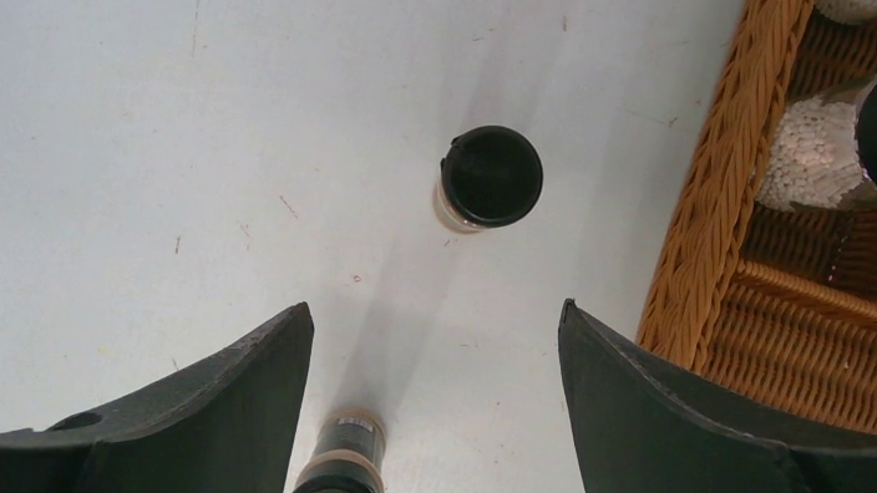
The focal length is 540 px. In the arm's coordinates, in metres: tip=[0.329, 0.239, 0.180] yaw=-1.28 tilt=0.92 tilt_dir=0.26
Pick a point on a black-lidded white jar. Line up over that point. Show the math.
Black-lidded white jar: at (868, 137)
Spot straight below the gripper: (424, 294)
Error right in the image ≈ 0.189 m
Error up in the image ≈ 0.071 m
Image right, in the arm's axes = (cos(yaw), sin(yaw)) = (cos(-1.28), sin(-1.28)) = (0.287, -0.958)
Image up, in the arm's axes = (-sin(yaw), cos(yaw)) = (0.958, 0.287)
Move = error right * image right + error up * image up = 0.189 * (0.287, -0.958) + 0.071 * (0.958, 0.287) = (0.122, -0.161) m
Goal = tip + move = (0.329, 0.239) + (0.122, -0.161) = (0.451, 0.078) m
Length of the move = sqrt(0.122^2 + (-0.161)^2) = 0.202 m
Lined up before the move (within 0.02 m)? 0.202 >= 0.02, so no
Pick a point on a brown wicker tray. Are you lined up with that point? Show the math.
Brown wicker tray: at (802, 318)
Spot straight below the gripper: (424, 294)
Error right in the image ≈ 0.230 m
Error up in the image ≈ -0.015 m
Image right, in the arm's axes = (cos(yaw), sin(yaw)) = (cos(-1.28), sin(-1.28)) = (0.287, -0.958)
Image up, in the arm's axes = (-sin(yaw), cos(yaw)) = (0.958, 0.287)
Move = error right * image right + error up * image up = 0.230 * (0.287, -0.958) + (-0.015) * (0.958, 0.287) = (0.052, -0.225) m
Goal = tip + move = (0.329, 0.239) + (0.052, -0.225) = (0.381, 0.014) m
Length of the move = sqrt(0.052^2 + (-0.225)^2) = 0.231 m
Lined up (within 0.02 m)? 0.231 >= 0.02, so no
